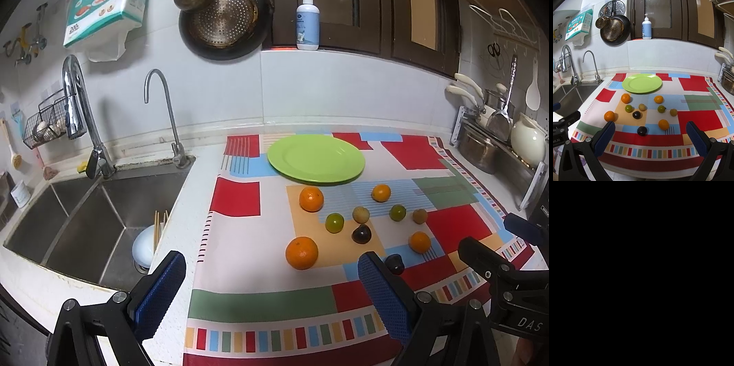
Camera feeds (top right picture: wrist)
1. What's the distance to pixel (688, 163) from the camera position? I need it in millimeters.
I'd estimate 135 mm.
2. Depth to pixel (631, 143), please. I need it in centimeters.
It's 20.6 cm away.
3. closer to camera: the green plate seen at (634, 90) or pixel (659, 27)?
The closer one is the green plate seen at (634, 90).
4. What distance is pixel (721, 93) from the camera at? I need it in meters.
Depth: 0.369 m.
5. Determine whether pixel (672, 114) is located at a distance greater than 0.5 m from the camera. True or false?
false
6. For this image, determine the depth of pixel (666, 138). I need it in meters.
I'd estimate 0.212 m.
